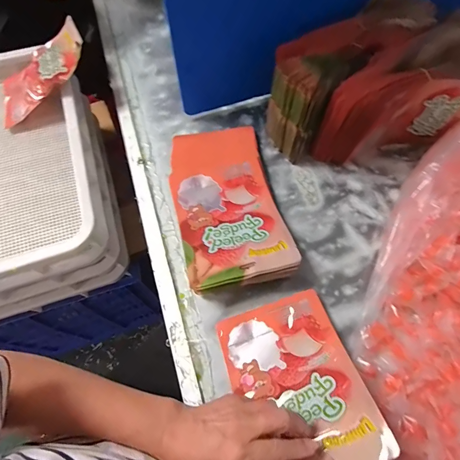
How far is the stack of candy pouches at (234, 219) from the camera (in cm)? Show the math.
Edges: (217, 130), (247, 284)
Actual size ~ 25.9 cm
Size in pixels = sqrt((247 - 217)**2 + (284 - 130)**2) = 157 px
Focal length ~ 320 px
Depth = focal length * actual size / size in pixels = 320 * 25.9 / 157 = 52.8 cm
